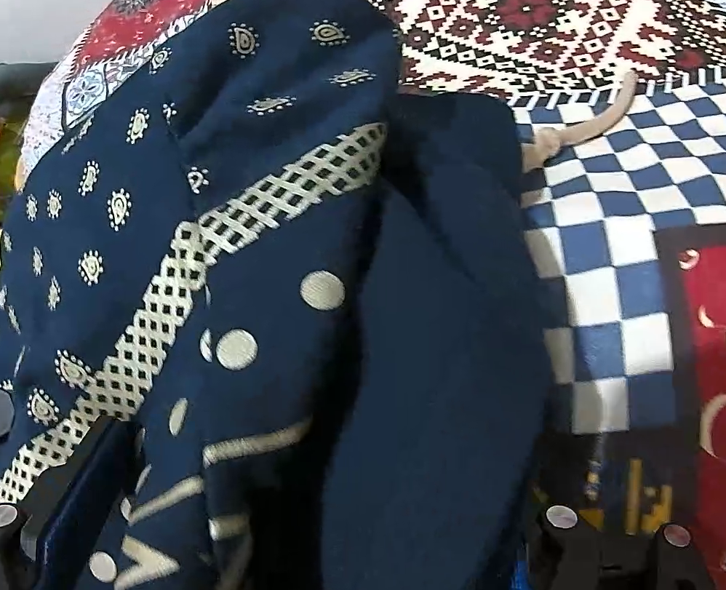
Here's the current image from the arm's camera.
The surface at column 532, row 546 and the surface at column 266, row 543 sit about 5.3 centimeters from each other.
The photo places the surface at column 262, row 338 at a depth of 8.0 centimeters.
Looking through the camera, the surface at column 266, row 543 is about 7.9 centimeters away.
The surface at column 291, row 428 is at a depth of 7.7 centimeters.
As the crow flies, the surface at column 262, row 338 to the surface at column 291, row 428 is 1.7 centimeters.
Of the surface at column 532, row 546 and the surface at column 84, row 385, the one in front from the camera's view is the surface at column 532, row 546.
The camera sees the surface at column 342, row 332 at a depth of 8.4 centimeters.
